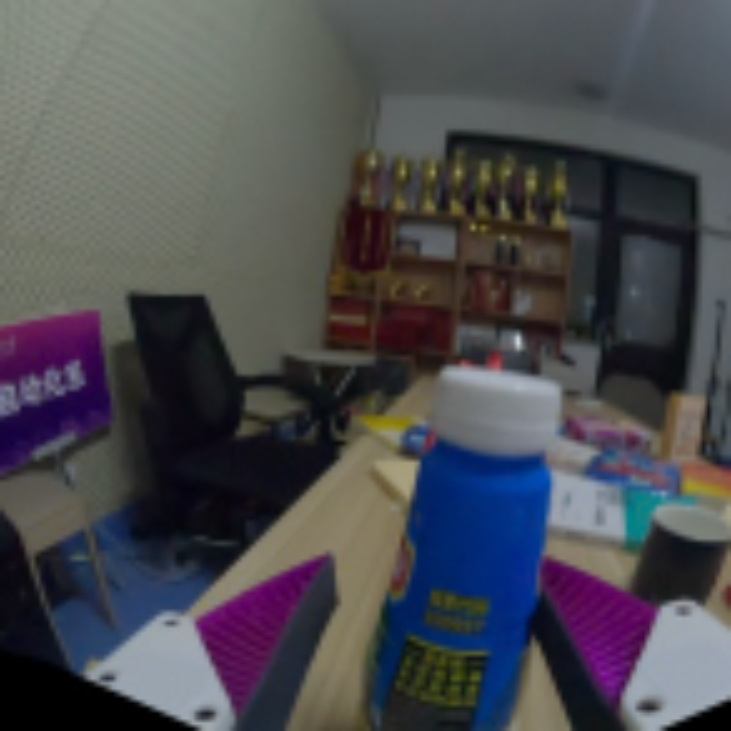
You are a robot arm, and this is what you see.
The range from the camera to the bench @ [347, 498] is 0.54 metres.
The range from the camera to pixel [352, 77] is 2.96 metres.
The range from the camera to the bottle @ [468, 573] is 0.09 metres.
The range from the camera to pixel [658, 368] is 3.21 metres.
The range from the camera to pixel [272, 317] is 2.67 metres.
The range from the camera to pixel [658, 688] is 0.05 metres.
